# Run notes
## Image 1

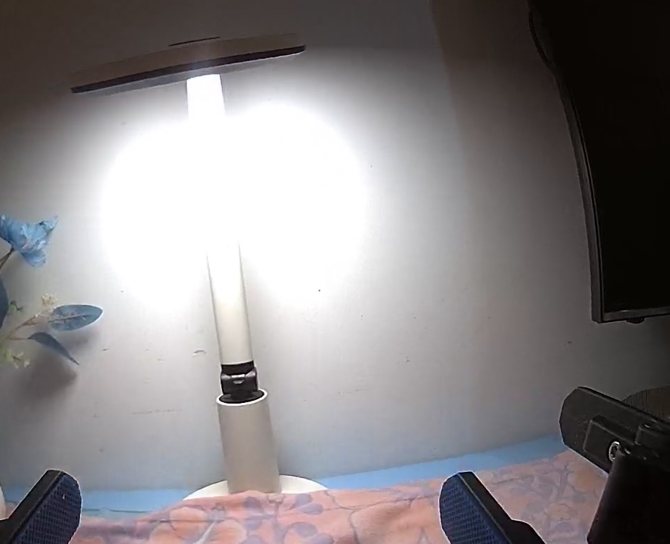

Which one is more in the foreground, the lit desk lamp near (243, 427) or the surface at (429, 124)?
The lit desk lamp near (243, 427) is the nearer one.
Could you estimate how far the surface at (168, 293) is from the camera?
Estimated at 414 mm.
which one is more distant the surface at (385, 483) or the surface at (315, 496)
The surface at (385, 483).
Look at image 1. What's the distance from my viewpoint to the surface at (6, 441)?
Depth: 383 mm.
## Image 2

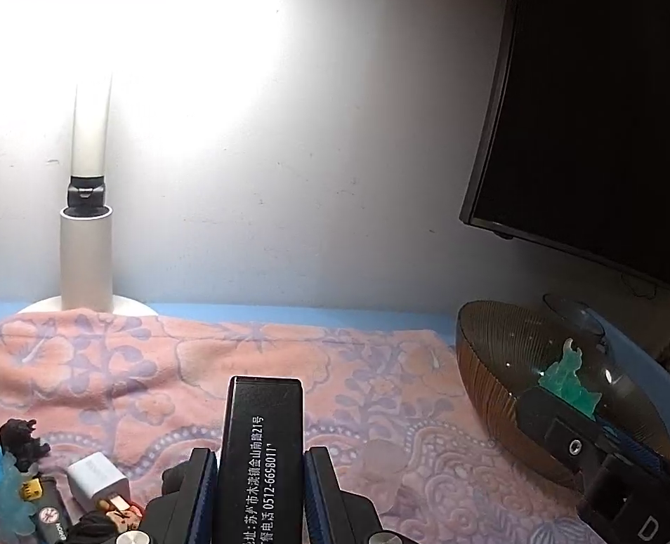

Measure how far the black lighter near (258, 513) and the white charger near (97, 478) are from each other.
151 mm or so.
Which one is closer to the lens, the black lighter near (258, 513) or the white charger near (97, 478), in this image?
The black lighter is closer to the camera.
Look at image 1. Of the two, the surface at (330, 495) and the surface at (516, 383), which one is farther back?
The surface at (516, 383), by depth.
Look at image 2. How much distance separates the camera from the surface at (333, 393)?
357 mm, roughly.
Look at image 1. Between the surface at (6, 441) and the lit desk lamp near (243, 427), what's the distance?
Straight line: 328 mm.
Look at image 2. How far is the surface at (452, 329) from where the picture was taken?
571 mm from the camera.
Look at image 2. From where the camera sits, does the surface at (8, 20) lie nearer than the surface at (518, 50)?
yes
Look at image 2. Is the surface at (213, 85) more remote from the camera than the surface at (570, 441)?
yes
